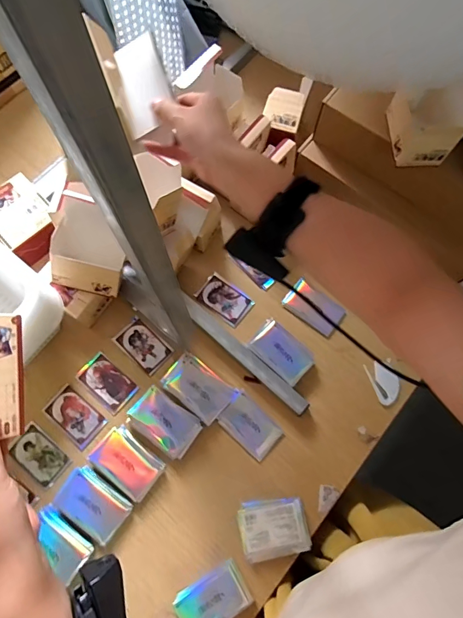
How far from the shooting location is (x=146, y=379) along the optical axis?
2.127 feet

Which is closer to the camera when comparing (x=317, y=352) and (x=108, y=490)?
(x=108, y=490)

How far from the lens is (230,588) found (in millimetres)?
556

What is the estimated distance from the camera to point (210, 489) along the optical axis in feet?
1.976

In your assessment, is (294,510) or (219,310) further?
(219,310)

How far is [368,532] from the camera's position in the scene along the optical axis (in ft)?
1.828

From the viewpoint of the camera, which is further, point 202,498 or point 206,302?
point 206,302

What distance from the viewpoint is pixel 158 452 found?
0.608 m

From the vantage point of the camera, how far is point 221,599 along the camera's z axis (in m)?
0.550

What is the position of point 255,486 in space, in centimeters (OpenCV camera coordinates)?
(3.7, 27.6, 60.3)

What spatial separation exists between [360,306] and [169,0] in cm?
50.8

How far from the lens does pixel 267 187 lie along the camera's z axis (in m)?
0.371

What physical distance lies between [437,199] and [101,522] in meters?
0.710

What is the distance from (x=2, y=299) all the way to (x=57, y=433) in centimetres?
22.8

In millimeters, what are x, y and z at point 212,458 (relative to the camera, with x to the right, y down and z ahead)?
(-30, 236, 613)

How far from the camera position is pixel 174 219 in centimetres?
61.6

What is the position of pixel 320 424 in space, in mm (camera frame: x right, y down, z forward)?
(145, 188, 632)

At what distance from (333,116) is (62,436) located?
2.194ft

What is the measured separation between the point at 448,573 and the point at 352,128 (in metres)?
0.594

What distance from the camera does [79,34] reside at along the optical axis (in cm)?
13.8

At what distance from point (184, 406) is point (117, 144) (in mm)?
493
